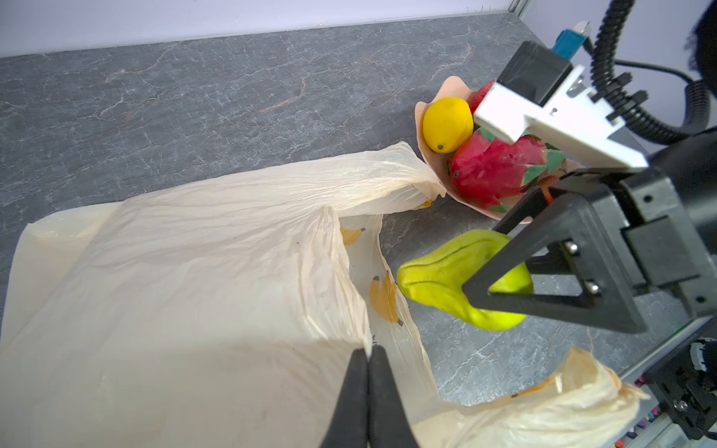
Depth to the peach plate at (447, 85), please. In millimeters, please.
403 mm.
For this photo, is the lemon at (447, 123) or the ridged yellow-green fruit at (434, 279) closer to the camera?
The ridged yellow-green fruit.
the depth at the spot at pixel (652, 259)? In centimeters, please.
12.0 cm.
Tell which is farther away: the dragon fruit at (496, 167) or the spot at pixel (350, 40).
The spot at pixel (350, 40).
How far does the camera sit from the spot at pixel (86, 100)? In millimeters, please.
373 mm.
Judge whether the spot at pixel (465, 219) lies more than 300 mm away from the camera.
Yes.
